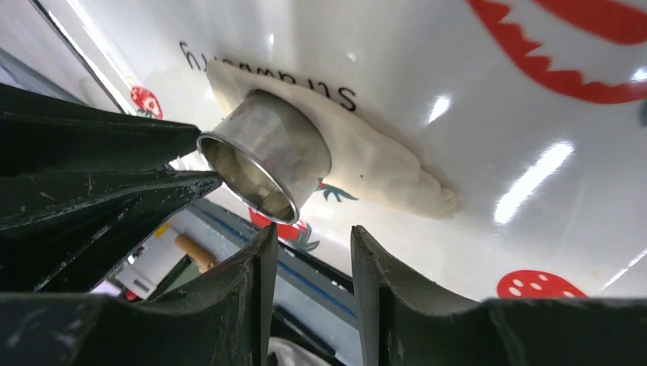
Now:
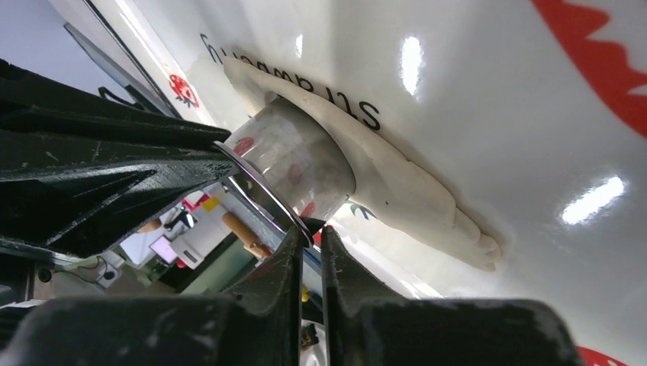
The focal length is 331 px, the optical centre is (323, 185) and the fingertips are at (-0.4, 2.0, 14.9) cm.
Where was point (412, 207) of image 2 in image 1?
[385, 173]
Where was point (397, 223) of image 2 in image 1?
[370, 194]
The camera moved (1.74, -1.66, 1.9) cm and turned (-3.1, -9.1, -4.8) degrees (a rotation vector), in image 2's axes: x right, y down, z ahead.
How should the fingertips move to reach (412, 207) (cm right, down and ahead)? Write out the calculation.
In image 1: (385, 173)
Lens distortion: small
With the camera's turn undone = (385, 173) rotated by (3.1, 9.1, 4.8) degrees = (443, 162)
Parallax in y = 162 − 207 = -45 px
Pixels from centre = 162 − 185 = -23 px
Depth = (focal length × move down − pixels from centre × move ahead) ÷ parallax = (331 × (-1.66) − (-23) × 1.9) ÷ (-45) = (-549.46 − (-43.7)) ÷ (-45) = -505.76 ÷ (-45) = 11.2 cm
Right of the camera = (x − centre x) × depth ÷ focal length = (412 − 323) × 11.2 ÷ 331 = 3.0 cm
Down from the camera = (y − centre y) × depth ÷ focal length = (207 − 185) × 11.2 ÷ 331 = 0.7 cm
From the fingertips = (right, down, depth) − fingertips = (3.0, 0.7, 11.2) − (-0.4, 2.0, 14.9) = (3.4, -1.3, -3.7) cm
Between the fingers? no
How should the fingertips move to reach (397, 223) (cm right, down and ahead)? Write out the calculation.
In image 1: (370, 194)
Lens distortion: small
With the camera's turn undone = (370, 194) rotated by (3.1, 9.1, 4.8) degrees = (425, 182)
Parallax in y = 182 − 223 = -41 px
Pixels from centre = 182 − 185 = -3 px
Depth = (focal length × move down − pixels from centre × move ahead) ÷ parallax = (331 × (-1.66) − (-3) × 1.9) ÷ (-41) = (-549.46 − (-5.7)) ÷ (-41) = -543.76 ÷ (-41) = 13.3 cm
Right of the camera = (x − centre x) × depth ÷ focal length = (397 − 323) × 13.3 ÷ 331 = 3.0 cm
Down from the camera = (y − centre y) × depth ÷ focal length = (223 − 185) × 13.3 ÷ 331 = 1.5 cm
From the fingertips = (right, down, depth) − fingertips = (3.0, 1.5, 13.3) − (-0.4, 2.0, 14.9) = (3.4, -0.5, -1.6) cm
Between the fingers? maybe
